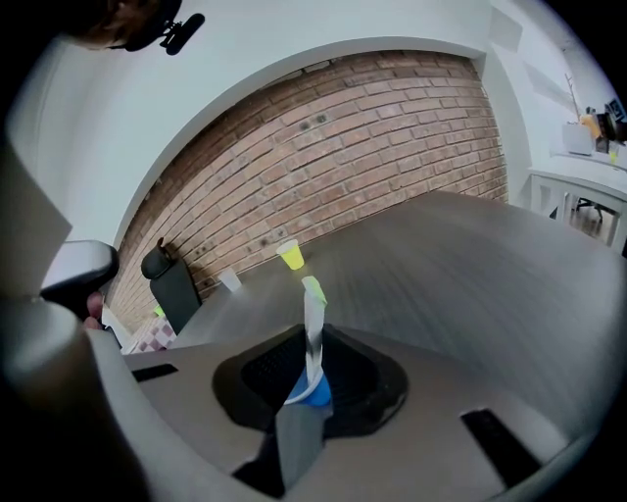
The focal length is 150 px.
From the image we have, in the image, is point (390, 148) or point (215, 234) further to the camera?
point (215, 234)

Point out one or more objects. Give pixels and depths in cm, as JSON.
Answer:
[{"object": "straw", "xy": [311, 338], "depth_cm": 9.9}]

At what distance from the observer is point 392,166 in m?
0.49

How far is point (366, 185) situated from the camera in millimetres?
531

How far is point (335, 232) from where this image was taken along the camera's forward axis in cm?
58.5

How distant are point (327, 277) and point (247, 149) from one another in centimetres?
56.9

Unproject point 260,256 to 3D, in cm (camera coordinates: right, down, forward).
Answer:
(-25.5, 1.9, 67.0)

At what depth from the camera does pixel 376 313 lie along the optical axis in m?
0.21

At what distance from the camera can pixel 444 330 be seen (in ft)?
0.43

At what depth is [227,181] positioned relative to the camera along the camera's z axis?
1.761ft

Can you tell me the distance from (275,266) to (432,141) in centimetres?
83.6

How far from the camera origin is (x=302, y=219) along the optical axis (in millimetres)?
595

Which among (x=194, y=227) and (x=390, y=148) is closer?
(x=390, y=148)

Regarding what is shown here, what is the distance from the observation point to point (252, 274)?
1.986 feet

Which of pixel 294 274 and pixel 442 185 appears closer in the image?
pixel 294 274

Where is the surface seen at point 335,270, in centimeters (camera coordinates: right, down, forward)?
(5.2, 4.4, 36.0)

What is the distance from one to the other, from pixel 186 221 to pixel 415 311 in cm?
93.1

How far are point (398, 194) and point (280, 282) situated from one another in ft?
1.84
